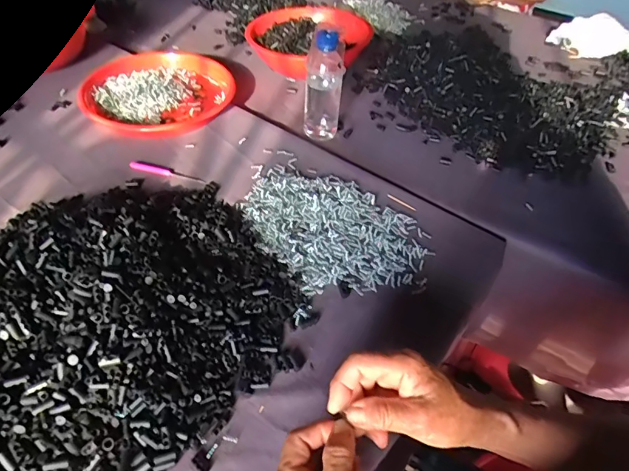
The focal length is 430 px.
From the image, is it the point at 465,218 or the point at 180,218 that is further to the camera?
the point at 465,218

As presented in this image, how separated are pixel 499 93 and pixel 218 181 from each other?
544mm

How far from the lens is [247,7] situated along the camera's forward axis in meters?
1.07

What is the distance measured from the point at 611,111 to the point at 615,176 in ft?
0.71

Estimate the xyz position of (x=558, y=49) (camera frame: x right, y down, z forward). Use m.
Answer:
(0.567, -0.433, 0.997)

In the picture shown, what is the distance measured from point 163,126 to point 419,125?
443 mm

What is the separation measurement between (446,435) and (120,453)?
26.6cm

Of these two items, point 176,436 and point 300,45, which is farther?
point 300,45

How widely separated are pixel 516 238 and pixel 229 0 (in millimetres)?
907

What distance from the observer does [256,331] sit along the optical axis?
458mm

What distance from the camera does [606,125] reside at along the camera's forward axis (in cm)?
79.4

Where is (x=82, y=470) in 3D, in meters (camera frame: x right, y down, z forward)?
(-0.190, 0.192, 0.351)

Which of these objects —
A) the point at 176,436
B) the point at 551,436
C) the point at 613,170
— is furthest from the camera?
the point at 613,170

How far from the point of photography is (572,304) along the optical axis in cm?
60.7

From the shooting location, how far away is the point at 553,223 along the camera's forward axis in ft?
2.02

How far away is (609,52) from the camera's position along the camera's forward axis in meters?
0.98

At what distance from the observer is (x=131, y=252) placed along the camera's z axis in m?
0.47

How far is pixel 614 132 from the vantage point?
0.78 m

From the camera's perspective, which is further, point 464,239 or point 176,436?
point 464,239

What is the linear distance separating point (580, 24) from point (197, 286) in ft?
3.32

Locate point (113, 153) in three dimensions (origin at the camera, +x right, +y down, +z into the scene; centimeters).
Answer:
(-30.8, -12.6, 65.9)

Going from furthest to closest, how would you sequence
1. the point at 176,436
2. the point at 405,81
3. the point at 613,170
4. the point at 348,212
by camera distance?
1. the point at 405,81
2. the point at 613,170
3. the point at 348,212
4. the point at 176,436

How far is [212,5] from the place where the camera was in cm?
108.5
